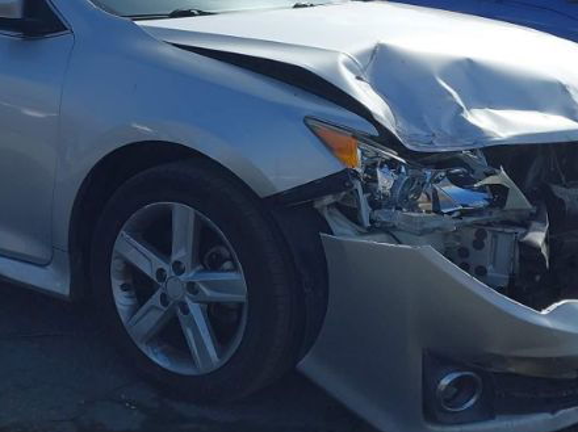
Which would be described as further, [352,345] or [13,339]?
[13,339]

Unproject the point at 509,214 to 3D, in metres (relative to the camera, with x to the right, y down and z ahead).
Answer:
(0.62, -0.01, 3.25)

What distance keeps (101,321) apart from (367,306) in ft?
3.34

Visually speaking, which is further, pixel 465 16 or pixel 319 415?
pixel 465 16

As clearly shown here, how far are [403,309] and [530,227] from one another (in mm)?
478

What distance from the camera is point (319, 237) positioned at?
315 cm

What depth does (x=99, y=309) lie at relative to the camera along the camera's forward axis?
3626 mm

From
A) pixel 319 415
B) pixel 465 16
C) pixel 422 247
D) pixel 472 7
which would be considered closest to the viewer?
pixel 422 247

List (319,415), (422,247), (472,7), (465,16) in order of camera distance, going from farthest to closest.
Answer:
(472,7) > (465,16) > (319,415) > (422,247)

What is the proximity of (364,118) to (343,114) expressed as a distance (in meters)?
0.06

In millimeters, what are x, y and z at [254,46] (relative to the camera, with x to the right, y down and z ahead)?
(-107, -523, 3412)

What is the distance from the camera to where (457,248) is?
10.4 ft

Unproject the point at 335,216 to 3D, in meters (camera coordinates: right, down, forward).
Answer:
(0.13, 0.00, 3.15)

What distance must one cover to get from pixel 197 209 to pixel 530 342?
0.99 m

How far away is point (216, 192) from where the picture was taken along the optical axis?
3.23m

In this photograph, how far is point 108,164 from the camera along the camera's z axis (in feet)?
11.5

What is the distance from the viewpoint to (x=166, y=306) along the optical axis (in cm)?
345

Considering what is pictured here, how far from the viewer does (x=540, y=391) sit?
3.27 meters

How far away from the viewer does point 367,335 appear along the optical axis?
3130 millimetres

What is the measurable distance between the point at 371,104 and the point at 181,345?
100cm

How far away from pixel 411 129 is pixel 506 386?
762 mm

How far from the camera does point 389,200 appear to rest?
314 centimetres

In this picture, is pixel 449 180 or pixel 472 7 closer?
pixel 449 180
